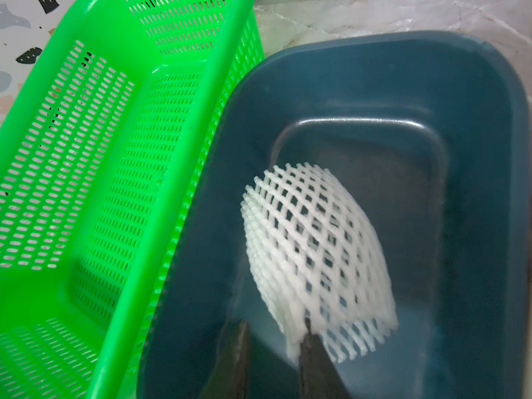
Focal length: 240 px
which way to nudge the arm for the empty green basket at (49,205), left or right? left
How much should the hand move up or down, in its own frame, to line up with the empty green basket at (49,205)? 4.1 cm down
